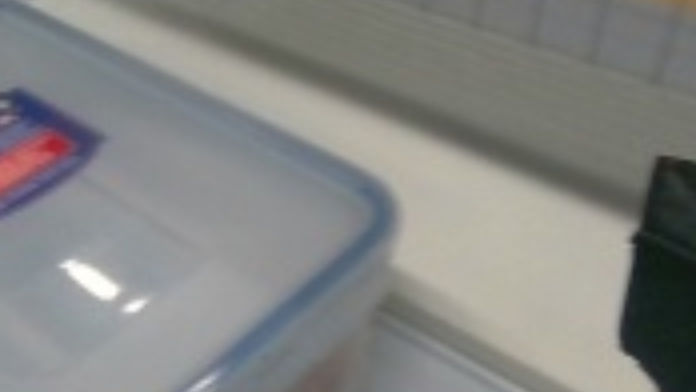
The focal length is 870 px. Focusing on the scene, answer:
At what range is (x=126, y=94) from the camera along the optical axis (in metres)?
0.248

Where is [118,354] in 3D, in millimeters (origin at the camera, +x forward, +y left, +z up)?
(177, 48, -33)

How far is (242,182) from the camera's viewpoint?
0.724 feet

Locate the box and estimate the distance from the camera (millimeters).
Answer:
(50, 242), 200 millimeters

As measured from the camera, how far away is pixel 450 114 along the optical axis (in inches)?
13.47

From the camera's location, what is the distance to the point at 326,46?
1.238ft

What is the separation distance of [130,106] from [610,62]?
8.67 inches

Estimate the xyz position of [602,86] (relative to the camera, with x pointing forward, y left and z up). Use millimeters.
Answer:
(359, -97, 43)

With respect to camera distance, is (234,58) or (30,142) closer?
(30,142)

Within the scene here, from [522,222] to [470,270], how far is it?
0.097ft

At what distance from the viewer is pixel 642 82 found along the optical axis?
1.189ft

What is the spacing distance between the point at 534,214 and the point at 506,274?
0.101ft

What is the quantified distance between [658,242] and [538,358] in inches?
6.57

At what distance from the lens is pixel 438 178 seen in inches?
12.33

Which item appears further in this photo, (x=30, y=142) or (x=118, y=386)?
(x=30, y=142)

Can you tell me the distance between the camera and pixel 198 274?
19.6 cm

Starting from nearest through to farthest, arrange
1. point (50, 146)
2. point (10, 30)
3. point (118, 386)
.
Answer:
point (118, 386), point (50, 146), point (10, 30)

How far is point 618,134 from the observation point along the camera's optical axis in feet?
1.099
